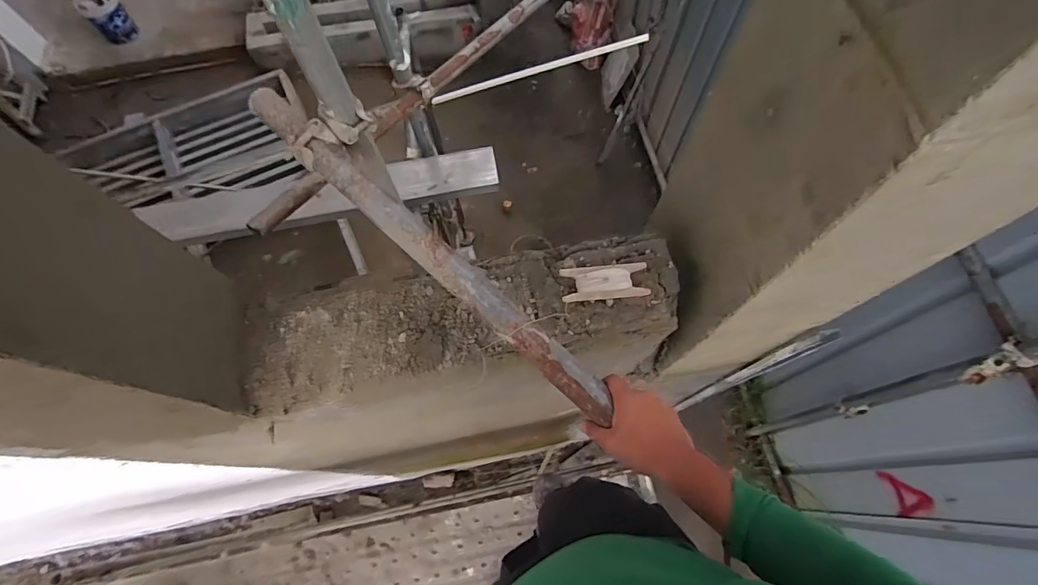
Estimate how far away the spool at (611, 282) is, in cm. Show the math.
Edges: (561, 298), (651, 290)
Actual span ≈ 15.2 cm
Apparent span = sqrt((651 - 561)^2 + (298 - 290)^2) = 90 px
Focal length ≈ 490 px
Depth = focal length * actual span / apparent span = 490 * 15.2 / 90 = 82.8 cm
